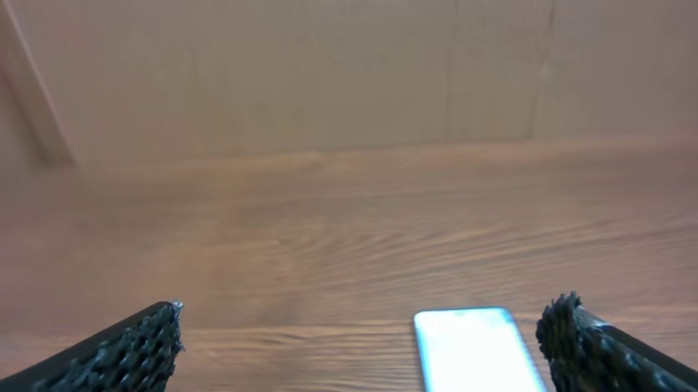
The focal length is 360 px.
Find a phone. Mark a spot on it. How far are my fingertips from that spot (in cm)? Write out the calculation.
Where the fingertips would meet: pixel (346, 322), depth ≈ 9.5 cm
Phone: pixel (473, 353), depth ≈ 26.6 cm
Ahead = object depth − fingertip depth = 26.6 − 9.5 = 17.1 cm
Right of the fingertips ≈ 9.5 cm
Down from the fingertips ≈ 8.5 cm
Straight-line distance = √(ahead² + right² + down²) = √(17.1² + 9.5² + 8.5²) = 21.3 cm
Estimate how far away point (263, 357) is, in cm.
27.8
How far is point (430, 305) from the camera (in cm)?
31.0
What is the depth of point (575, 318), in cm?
8.1
